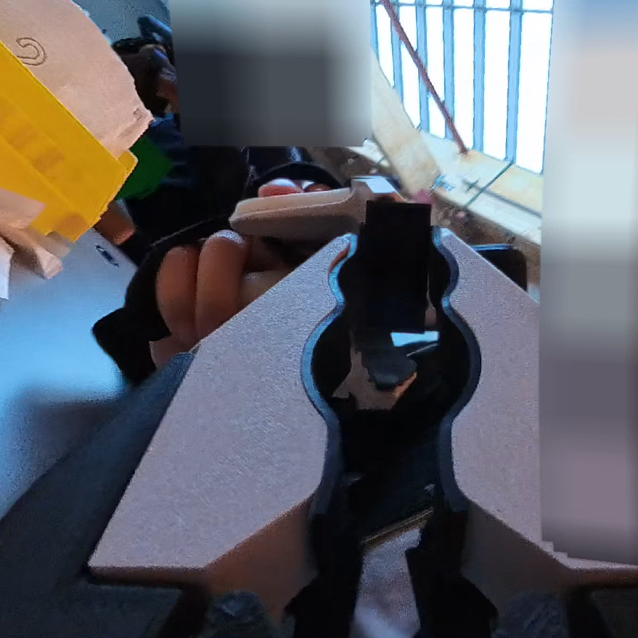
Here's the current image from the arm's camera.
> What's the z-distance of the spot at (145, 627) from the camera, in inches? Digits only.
2.5
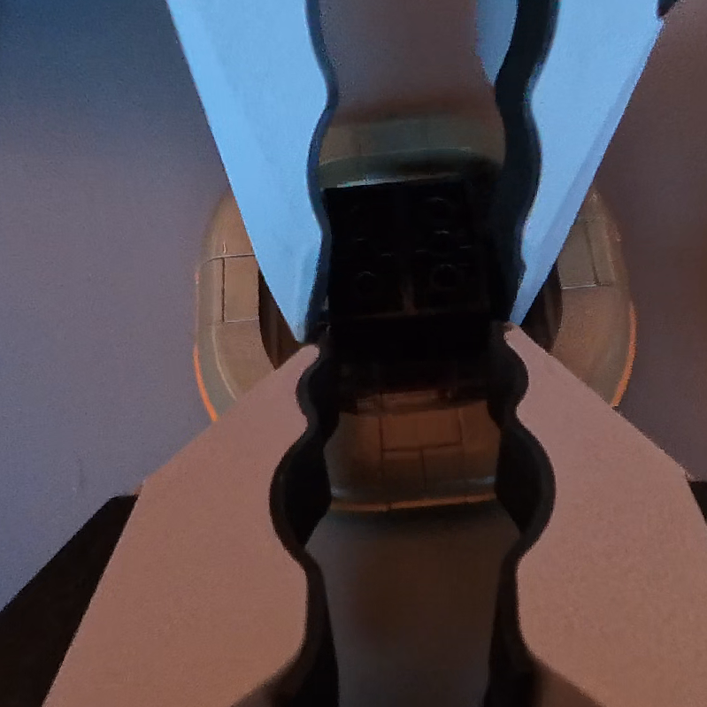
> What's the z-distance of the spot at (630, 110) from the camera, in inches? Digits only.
7.6
